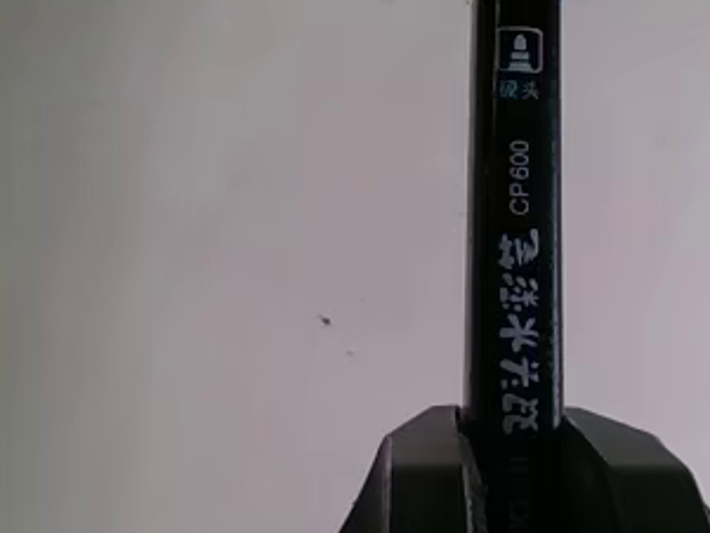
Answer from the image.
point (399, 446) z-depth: 8.3 centimeters
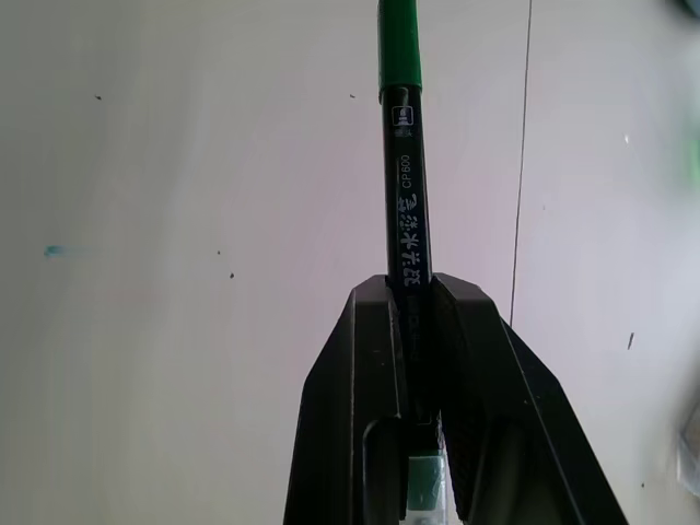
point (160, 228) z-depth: 13.4 centimeters
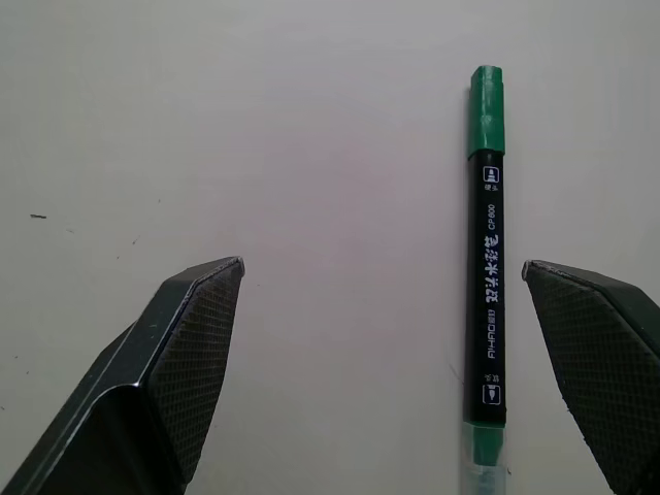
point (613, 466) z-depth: 6.9 centimeters
